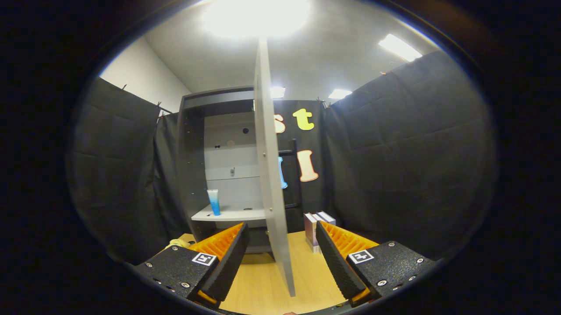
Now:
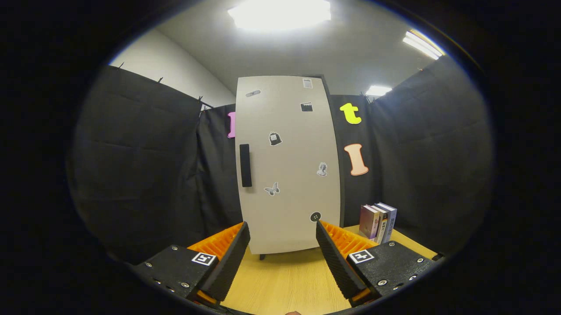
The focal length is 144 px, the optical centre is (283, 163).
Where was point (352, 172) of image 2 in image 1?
[301, 178]
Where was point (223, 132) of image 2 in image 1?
[177, 139]
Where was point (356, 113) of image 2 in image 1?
[309, 119]
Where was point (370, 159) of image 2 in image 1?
[320, 166]
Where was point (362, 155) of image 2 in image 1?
[312, 162]
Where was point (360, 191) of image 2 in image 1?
[311, 197]
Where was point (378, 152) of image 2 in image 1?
[329, 158]
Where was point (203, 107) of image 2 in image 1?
[161, 113]
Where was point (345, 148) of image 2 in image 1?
[295, 154]
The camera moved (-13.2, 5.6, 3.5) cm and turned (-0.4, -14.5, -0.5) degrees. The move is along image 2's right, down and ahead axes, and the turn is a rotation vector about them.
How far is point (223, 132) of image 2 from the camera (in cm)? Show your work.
Match in image 1: (177, 139)
Lens distortion: too large to triangulate
Depth by eye ~ 123.7 cm
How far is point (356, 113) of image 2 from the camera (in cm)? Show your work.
Match in image 1: (309, 119)
Lens distortion: too large to triangulate
Depth by eye ~ 121.8 cm
